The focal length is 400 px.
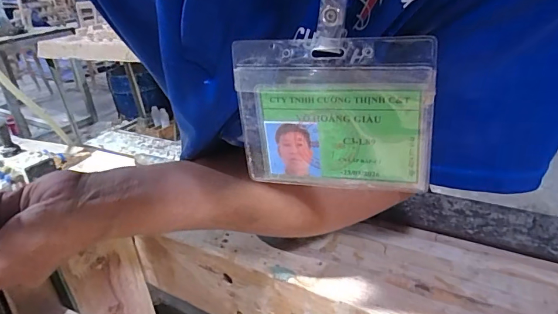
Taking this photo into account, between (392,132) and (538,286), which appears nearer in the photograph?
(392,132)

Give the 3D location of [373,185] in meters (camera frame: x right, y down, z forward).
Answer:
(0.052, 0.015, 0.218)

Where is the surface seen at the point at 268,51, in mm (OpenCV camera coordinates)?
(-5, -55, 202)

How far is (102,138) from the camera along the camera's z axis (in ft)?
2.399

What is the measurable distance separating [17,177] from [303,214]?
49.5 centimetres

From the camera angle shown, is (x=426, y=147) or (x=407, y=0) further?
(x=426, y=147)

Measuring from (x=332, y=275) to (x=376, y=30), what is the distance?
22.8cm

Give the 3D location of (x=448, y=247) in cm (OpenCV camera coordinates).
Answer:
(15.2, 8.0, 35.9)

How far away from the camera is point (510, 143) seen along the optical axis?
246 mm

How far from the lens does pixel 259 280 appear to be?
0.366 metres

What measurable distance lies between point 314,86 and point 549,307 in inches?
9.59

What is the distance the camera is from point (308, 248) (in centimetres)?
38.3

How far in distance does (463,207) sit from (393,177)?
0.243m

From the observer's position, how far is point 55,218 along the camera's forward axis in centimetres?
30.5

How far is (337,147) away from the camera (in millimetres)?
215

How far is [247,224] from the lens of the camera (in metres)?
0.313

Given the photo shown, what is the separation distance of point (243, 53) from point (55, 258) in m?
0.226

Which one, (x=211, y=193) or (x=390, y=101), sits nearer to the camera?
(x=390, y=101)

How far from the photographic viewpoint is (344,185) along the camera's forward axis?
225 millimetres

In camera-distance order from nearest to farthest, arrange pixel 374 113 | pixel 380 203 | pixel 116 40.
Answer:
pixel 374 113, pixel 380 203, pixel 116 40

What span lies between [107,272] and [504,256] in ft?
1.323

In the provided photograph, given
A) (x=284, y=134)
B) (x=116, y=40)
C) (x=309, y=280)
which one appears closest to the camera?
(x=284, y=134)

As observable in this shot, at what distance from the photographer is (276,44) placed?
0.200 metres
